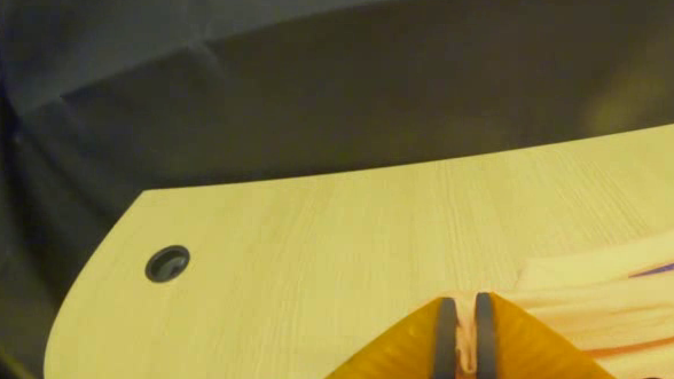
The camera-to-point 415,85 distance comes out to 13 inches.
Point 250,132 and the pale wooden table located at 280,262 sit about 7 inches from each other.
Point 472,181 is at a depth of 12 inches.
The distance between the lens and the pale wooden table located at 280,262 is 12 inches.
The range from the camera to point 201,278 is 12 inches.
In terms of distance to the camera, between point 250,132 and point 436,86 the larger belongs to point 250,132.
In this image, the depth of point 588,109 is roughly 12 inches.
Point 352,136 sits 14 inches from the camera.
